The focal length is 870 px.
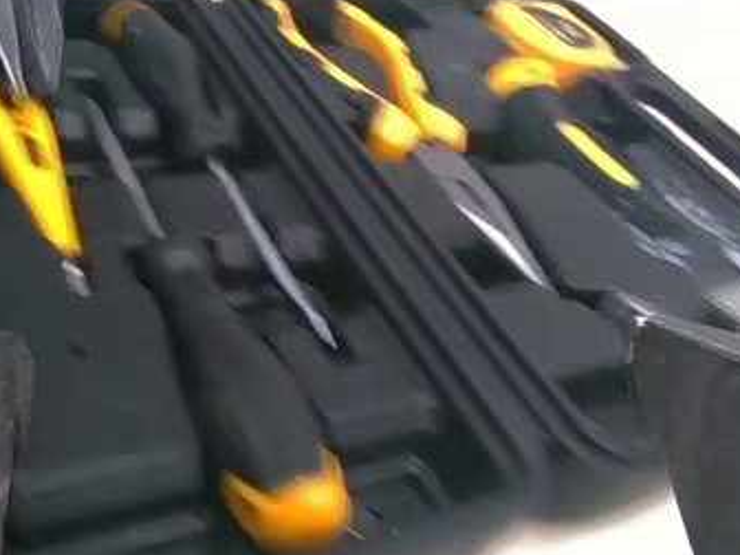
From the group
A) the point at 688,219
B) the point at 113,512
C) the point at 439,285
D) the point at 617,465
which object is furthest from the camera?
the point at 688,219

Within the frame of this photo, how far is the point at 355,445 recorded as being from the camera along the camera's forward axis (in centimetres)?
19.3

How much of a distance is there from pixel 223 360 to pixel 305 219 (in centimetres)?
6.6

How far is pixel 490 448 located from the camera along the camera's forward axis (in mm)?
194

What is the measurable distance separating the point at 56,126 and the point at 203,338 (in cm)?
9.2

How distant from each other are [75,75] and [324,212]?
0.299ft

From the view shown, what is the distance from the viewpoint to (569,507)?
20.4cm

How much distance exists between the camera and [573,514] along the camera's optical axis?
205mm

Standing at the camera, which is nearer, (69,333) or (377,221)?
(69,333)

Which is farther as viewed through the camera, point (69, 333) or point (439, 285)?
point (439, 285)

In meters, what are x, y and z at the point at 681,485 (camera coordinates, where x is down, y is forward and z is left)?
(0.022, 0.094, -0.032)

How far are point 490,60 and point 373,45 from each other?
0.049 metres

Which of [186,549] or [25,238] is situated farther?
[25,238]

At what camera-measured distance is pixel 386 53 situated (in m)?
0.321

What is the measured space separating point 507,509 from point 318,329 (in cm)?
6.2

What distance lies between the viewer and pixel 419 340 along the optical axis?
21.3 centimetres

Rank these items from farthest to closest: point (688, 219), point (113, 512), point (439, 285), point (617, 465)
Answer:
1. point (688, 219)
2. point (439, 285)
3. point (617, 465)
4. point (113, 512)

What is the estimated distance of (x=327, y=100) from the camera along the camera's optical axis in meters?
0.275

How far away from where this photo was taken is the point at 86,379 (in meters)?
0.175

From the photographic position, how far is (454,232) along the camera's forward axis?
25.8 cm

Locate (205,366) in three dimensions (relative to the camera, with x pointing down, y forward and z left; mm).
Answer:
(19, 185, 35)

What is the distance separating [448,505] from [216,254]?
0.084 metres

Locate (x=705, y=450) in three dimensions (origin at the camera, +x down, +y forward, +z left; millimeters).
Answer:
(17, 89, -33)
